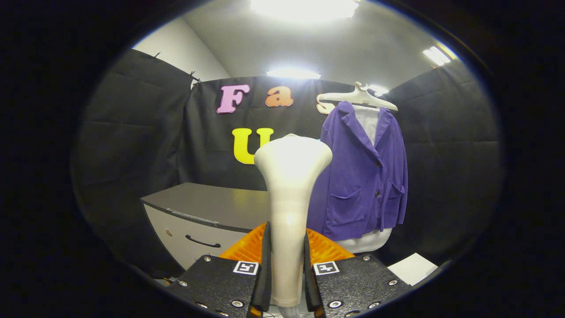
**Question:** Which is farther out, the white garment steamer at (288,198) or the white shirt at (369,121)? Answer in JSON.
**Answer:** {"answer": "white shirt"}

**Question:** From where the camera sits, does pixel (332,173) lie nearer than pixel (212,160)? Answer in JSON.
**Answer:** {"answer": true}

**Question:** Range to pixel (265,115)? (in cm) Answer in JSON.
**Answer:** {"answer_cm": 105.7}

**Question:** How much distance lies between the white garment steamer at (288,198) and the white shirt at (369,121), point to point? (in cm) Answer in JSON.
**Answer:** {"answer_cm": 53.7}

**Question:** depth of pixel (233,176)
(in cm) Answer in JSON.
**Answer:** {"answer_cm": 99.7}

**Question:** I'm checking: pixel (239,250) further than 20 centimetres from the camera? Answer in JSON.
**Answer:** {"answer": false}

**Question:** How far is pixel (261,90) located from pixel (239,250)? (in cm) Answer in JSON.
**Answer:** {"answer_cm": 125.6}

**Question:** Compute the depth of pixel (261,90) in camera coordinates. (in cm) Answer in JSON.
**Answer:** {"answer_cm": 105.2}

